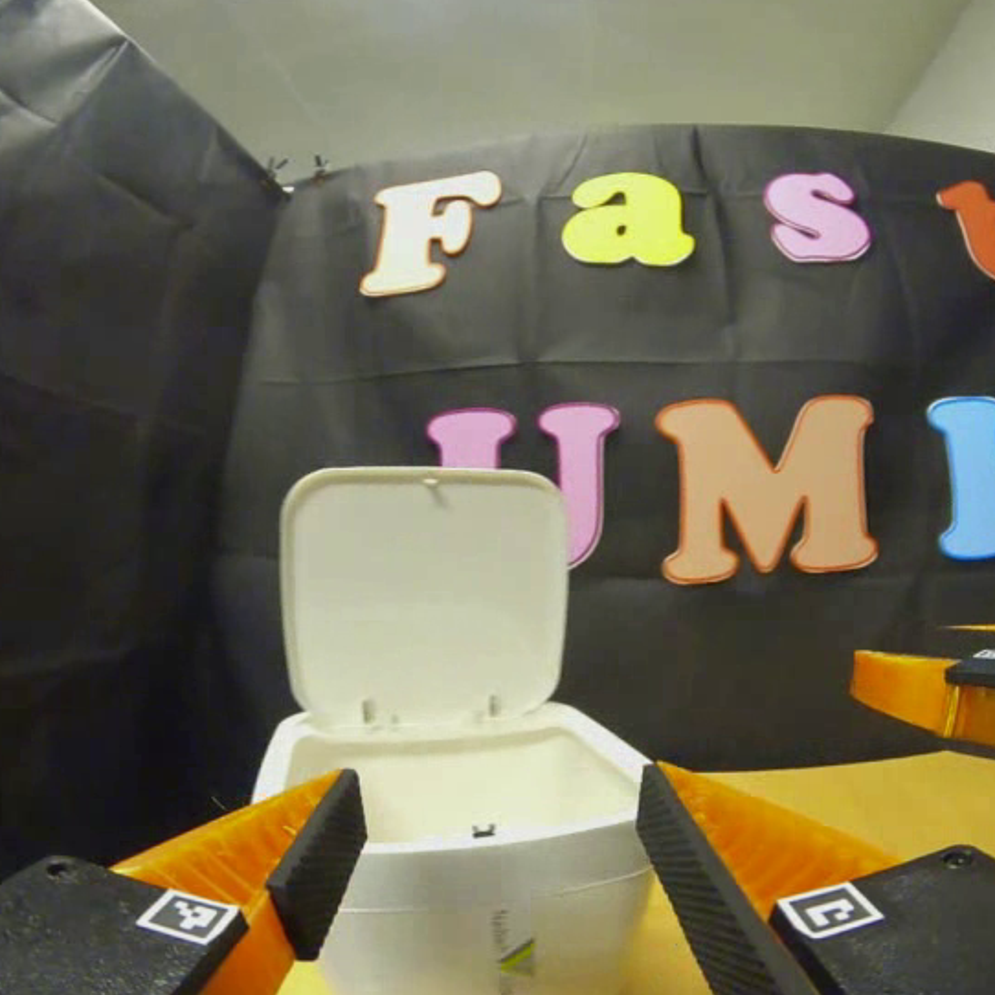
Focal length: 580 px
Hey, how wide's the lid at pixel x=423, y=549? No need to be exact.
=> 20 centimeters
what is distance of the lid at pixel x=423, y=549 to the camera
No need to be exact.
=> 39 centimeters
